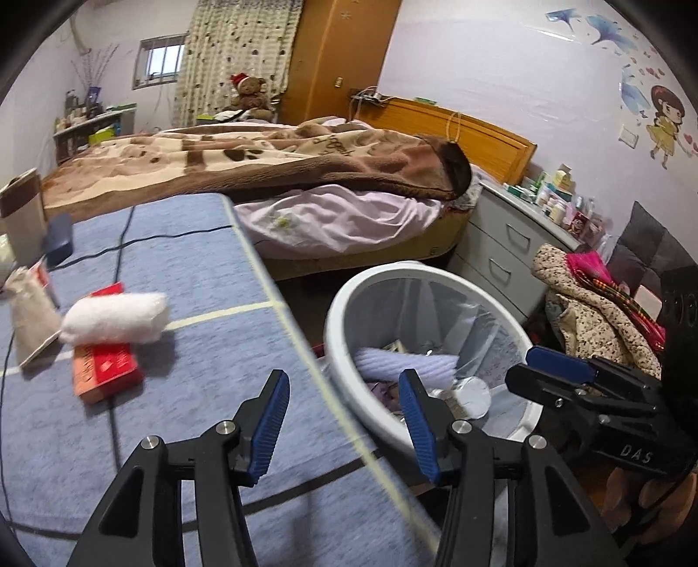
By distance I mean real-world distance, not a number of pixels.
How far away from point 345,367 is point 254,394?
70mm

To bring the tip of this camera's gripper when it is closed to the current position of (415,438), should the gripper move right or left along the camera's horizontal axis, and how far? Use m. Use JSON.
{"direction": "right", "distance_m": 0.026}

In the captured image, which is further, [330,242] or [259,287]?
[330,242]

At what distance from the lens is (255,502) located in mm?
118

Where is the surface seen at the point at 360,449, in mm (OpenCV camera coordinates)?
(9, 94, 159)

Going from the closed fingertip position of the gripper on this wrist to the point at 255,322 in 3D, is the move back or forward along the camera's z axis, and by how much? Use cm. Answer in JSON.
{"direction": "forward", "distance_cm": 8.7}

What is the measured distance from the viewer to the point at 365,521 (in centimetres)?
12.2

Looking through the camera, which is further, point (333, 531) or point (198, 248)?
point (198, 248)

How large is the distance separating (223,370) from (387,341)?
22.3cm

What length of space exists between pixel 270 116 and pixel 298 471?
2.670 metres

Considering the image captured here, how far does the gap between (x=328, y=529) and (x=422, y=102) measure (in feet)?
6.278

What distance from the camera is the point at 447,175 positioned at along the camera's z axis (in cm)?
78.6

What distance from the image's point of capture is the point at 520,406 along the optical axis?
22.4cm

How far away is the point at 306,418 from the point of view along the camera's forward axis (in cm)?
16.8

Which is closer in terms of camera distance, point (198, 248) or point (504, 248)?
point (198, 248)

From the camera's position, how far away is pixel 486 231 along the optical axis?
2.659ft

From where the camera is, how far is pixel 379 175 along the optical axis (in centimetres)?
69.4

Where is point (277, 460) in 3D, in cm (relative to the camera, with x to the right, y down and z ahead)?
(-4.2, 9.5, 14.1)

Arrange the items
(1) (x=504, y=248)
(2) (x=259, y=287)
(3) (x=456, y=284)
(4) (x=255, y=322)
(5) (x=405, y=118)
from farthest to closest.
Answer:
(5) (x=405, y=118)
(1) (x=504, y=248)
(3) (x=456, y=284)
(2) (x=259, y=287)
(4) (x=255, y=322)

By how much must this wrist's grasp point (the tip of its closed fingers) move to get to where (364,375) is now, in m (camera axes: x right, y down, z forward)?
(0.019, 0.041, 0.155)

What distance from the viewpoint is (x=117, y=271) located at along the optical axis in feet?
0.710

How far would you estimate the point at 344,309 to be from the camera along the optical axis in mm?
244

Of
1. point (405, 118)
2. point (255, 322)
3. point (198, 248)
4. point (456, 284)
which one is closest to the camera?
point (255, 322)

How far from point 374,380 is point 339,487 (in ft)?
0.514

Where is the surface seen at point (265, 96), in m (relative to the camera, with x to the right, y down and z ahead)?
(-0.748, -1.932, 1.824)

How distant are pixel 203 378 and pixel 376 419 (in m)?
0.126

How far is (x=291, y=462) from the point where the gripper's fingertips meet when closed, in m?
0.071
